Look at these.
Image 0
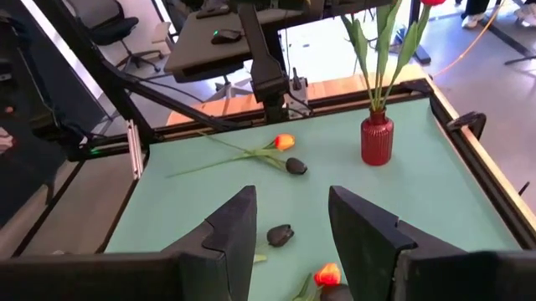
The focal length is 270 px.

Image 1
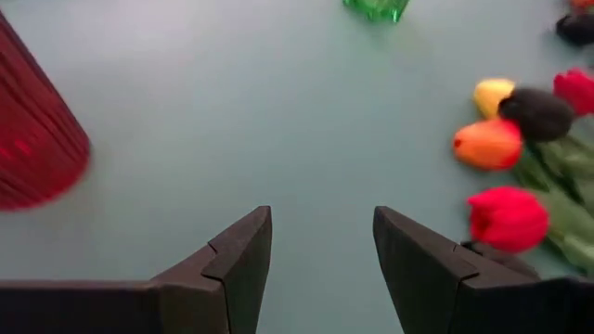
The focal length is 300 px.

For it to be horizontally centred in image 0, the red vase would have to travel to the left.
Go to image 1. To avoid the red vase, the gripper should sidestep right.
